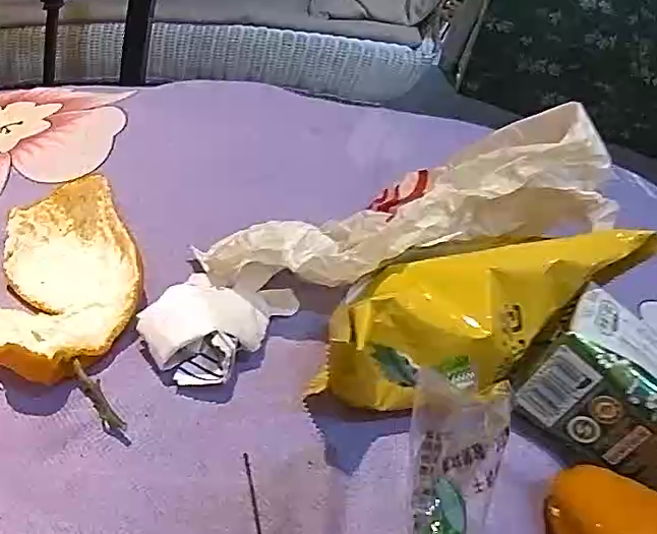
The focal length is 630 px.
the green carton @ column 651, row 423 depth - 20 cm.
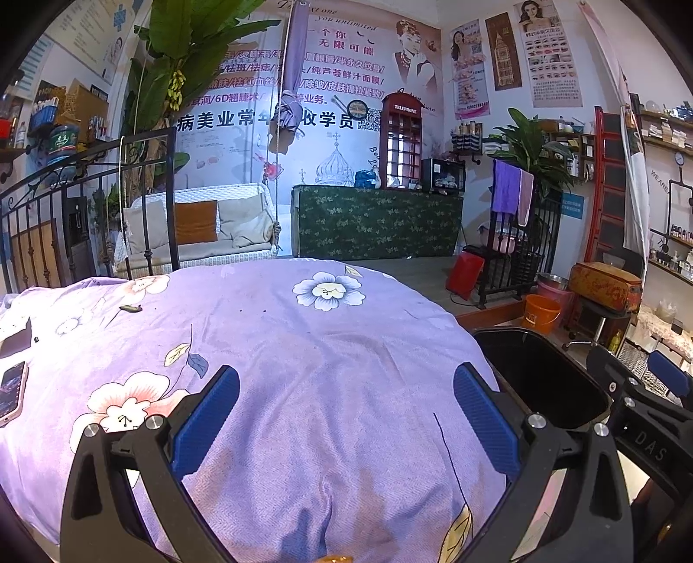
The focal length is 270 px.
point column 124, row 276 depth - 118 cm.
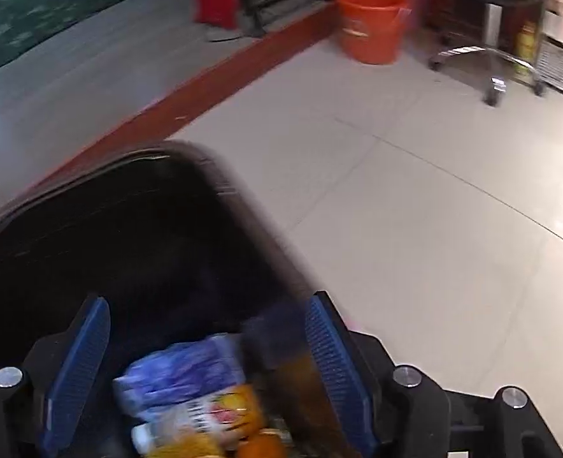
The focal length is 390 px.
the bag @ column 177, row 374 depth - 41 cm.
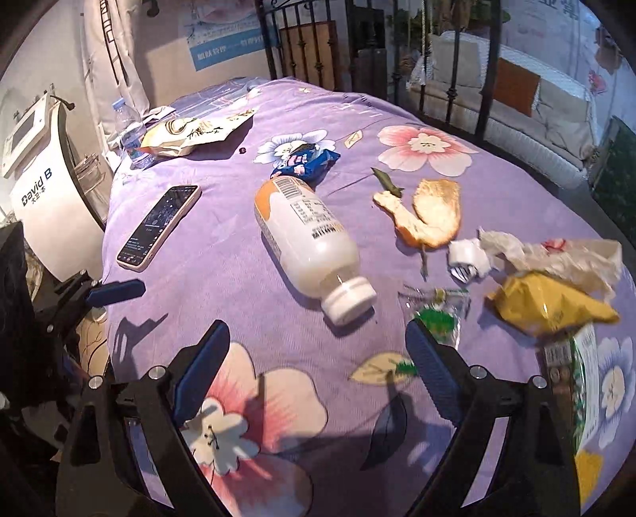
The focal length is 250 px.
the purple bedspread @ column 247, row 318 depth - 20 cm.
